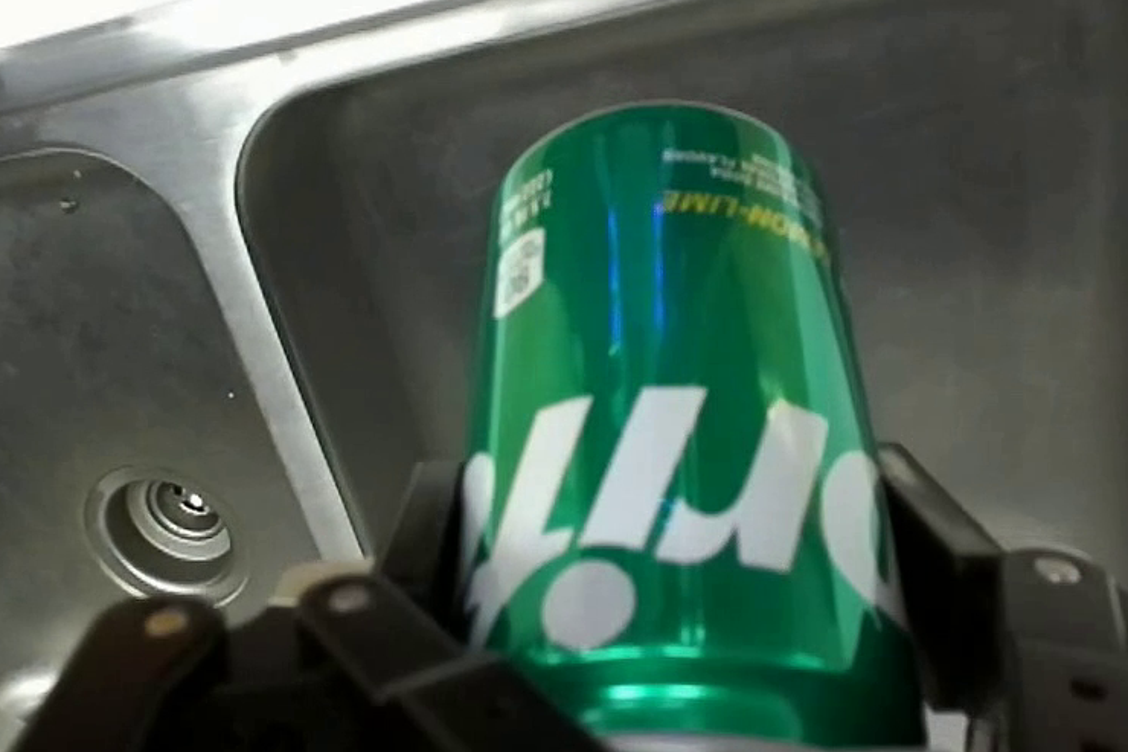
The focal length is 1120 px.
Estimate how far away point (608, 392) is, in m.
0.12
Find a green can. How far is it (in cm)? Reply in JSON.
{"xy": [668, 411], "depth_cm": 12.1}
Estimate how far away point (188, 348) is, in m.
0.62
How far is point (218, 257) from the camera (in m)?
0.46
